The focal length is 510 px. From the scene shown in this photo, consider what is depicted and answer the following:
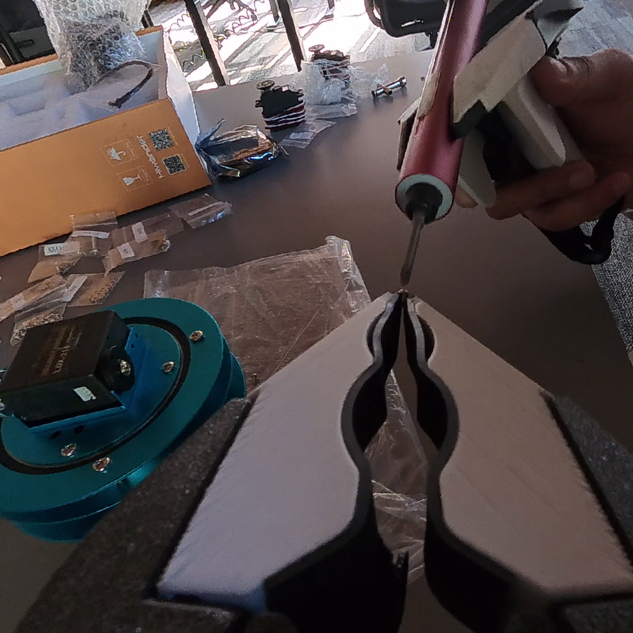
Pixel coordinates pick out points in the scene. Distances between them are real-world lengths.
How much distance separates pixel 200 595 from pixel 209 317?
0.208 meters

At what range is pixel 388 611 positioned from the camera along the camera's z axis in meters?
0.204

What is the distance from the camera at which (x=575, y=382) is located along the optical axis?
0.850ft

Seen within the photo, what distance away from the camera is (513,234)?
36.9 cm

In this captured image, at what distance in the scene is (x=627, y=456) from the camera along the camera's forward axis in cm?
7.4

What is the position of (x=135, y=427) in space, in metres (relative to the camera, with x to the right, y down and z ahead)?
(-0.072, 0.048, 0.225)

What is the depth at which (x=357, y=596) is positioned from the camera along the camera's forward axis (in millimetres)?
206

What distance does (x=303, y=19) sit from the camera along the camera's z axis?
13.340 ft

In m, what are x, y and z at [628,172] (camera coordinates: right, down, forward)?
(0.179, -0.081, 0.268)

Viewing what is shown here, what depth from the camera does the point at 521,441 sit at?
8.0 centimetres

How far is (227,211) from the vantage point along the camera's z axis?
501mm

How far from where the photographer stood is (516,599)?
0.059 meters

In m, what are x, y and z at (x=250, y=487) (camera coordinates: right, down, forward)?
(-0.009, 0.027, 0.078)
